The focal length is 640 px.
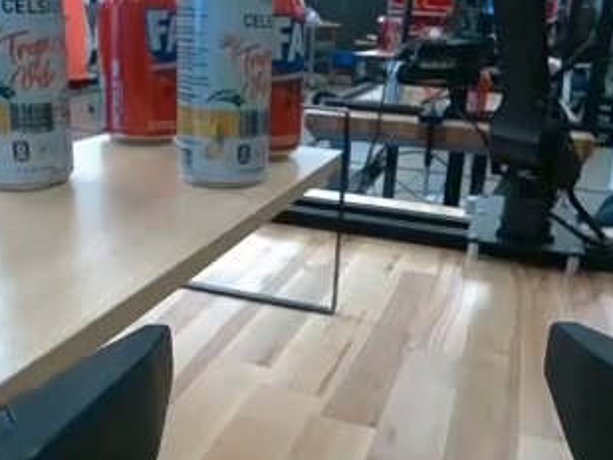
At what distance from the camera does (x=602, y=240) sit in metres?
0.726

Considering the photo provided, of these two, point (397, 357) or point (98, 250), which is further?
point (397, 357)

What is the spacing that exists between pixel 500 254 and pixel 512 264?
0.023 m

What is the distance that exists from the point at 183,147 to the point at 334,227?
42.9 cm

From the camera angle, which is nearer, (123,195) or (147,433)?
(147,433)

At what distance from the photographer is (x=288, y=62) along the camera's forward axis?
0.453 metres

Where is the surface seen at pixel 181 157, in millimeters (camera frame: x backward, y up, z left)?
(-396, 44, 77)

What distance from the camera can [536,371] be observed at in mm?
496

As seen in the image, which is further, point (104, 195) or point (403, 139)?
point (403, 139)

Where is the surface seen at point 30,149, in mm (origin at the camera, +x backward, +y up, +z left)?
(-363, 45, 156)

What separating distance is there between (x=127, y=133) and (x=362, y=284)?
0.275 metres

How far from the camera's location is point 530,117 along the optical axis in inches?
25.93

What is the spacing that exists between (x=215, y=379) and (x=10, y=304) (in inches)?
9.78

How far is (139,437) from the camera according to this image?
3.53 inches

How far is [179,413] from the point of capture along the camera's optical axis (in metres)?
0.422

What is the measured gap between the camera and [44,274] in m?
0.258

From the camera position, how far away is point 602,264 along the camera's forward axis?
2.343ft

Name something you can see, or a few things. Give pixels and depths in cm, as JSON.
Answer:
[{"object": "shelf", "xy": [46, 238], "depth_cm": 29.5}, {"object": "counter", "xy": [465, 375], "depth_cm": 48.4}]
